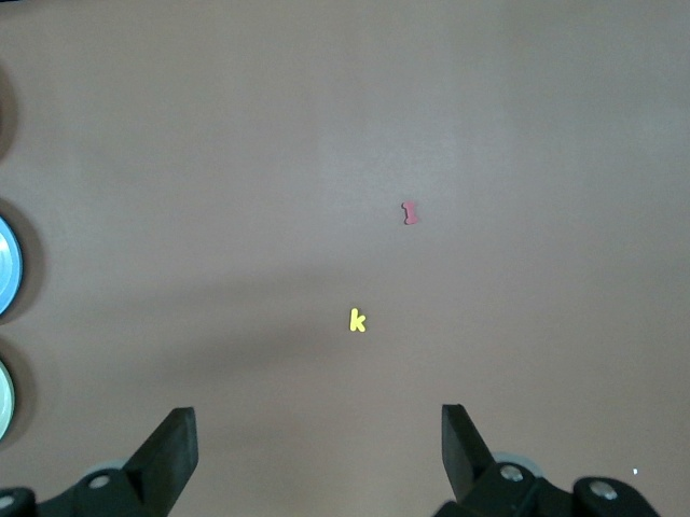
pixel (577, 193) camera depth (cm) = 61.9
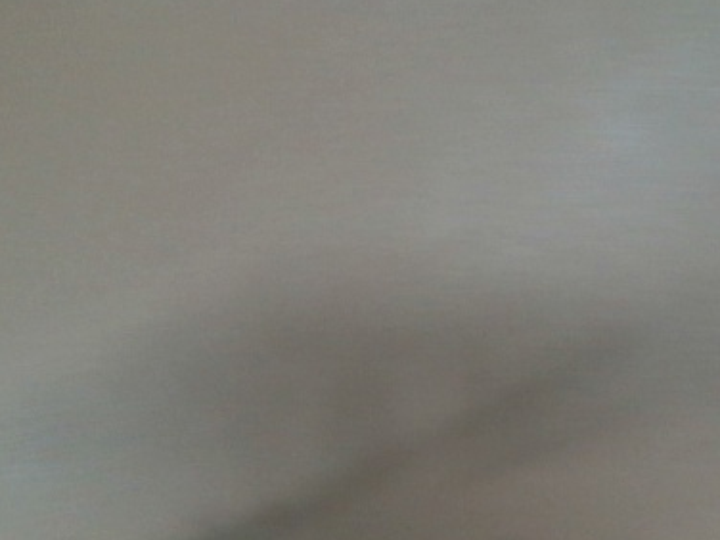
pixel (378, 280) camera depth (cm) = 22.6
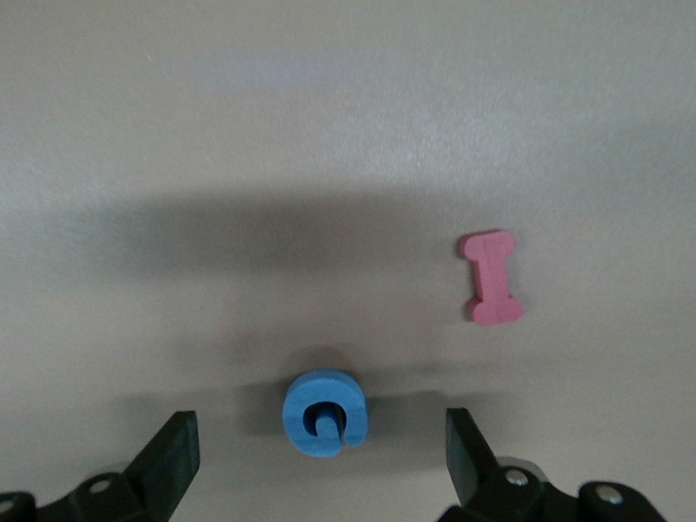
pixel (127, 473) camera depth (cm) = 11.3
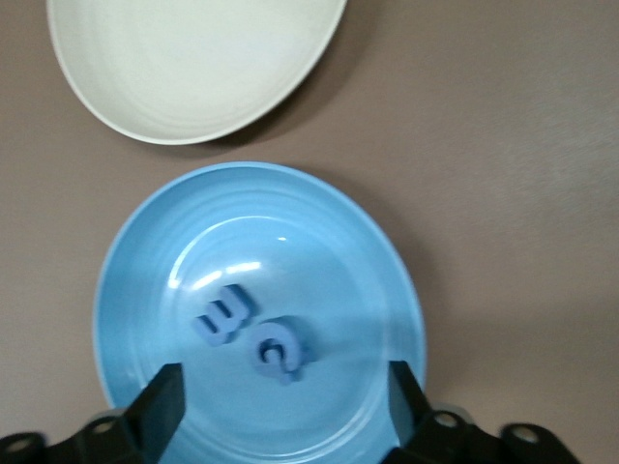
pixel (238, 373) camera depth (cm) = 23.3
